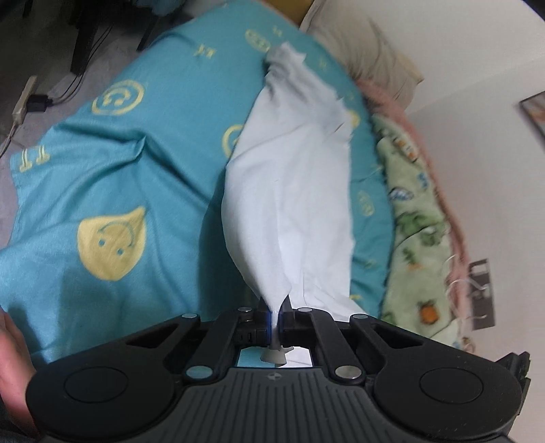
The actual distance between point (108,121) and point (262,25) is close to 60.3 centimetres.
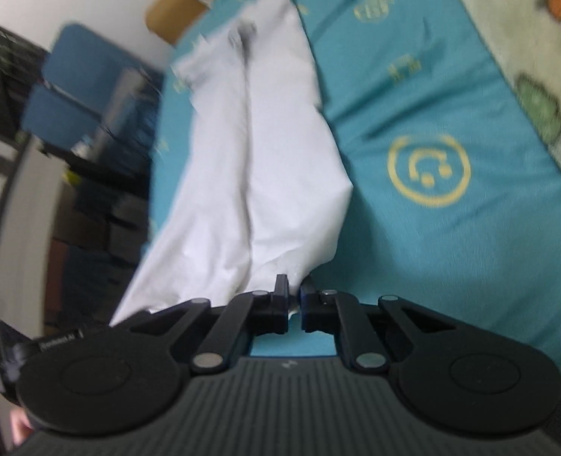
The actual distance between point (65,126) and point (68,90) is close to 22.6 centimetres.
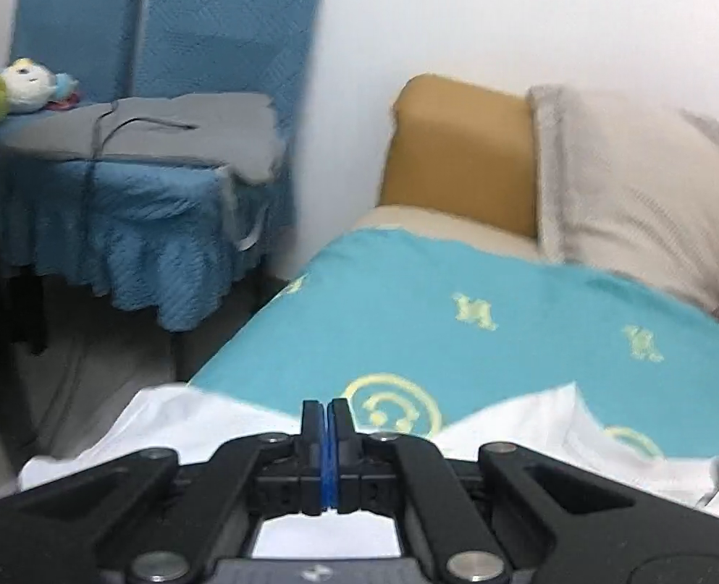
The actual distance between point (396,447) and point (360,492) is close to 1.0 centimetres.
